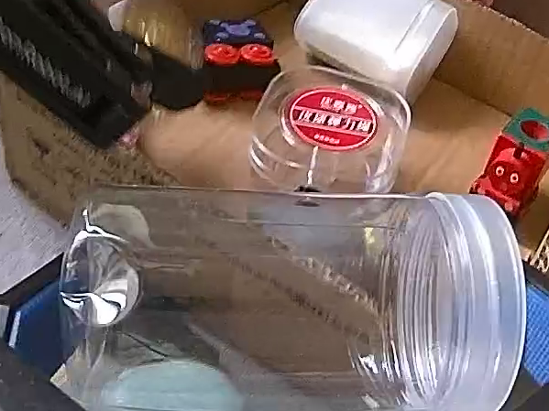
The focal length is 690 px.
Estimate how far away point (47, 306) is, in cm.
10.8
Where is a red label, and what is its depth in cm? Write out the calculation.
Position in the image: (329, 116)
Endpoints: (287, 119), (378, 119)
Size in the image = 378 - 287 = 91 px
Actual size ≈ 4.5 cm
Distance from the camera = focal length × actual size / size in the image = 690 × 4.5 / 91 = 34.1 cm
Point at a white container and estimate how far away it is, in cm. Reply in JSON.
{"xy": [365, 22], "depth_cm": 41.3}
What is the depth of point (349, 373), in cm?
11.3
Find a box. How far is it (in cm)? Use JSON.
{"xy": [497, 67], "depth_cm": 42.8}
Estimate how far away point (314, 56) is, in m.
0.448
